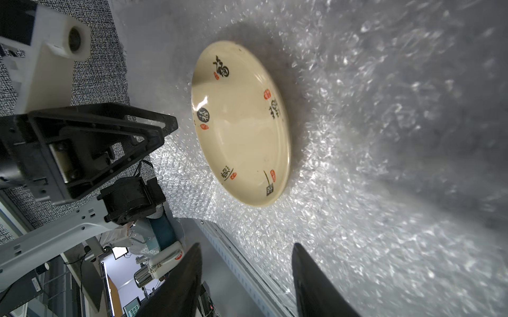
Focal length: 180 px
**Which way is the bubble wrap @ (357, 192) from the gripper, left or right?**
right

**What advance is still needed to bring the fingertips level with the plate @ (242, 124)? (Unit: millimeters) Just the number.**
113

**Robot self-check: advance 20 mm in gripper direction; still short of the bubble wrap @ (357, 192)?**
Yes.

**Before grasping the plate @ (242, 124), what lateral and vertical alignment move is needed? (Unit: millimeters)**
7 left and 32 up

